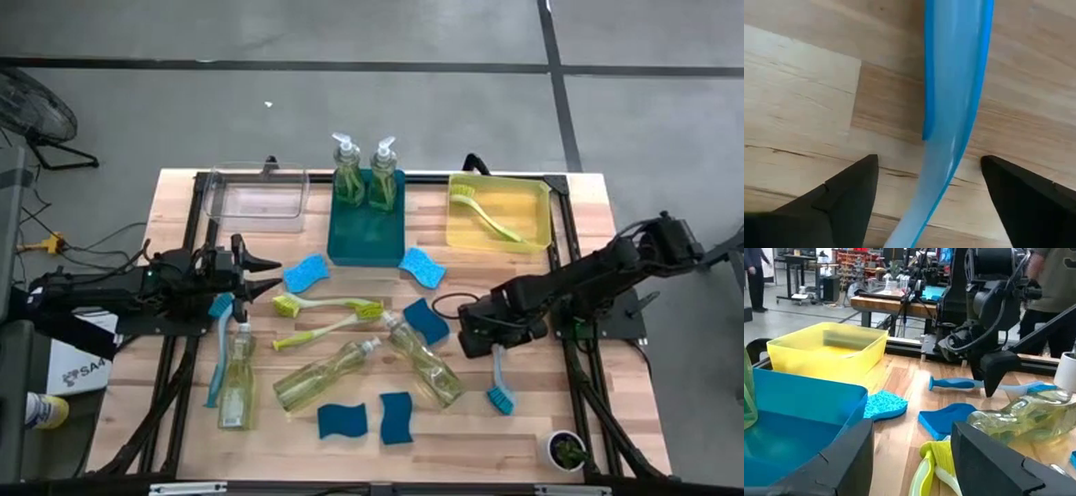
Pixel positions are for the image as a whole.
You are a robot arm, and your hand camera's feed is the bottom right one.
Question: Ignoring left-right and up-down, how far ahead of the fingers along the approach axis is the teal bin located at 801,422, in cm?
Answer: About 27.7 centimeters

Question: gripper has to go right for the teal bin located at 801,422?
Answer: No

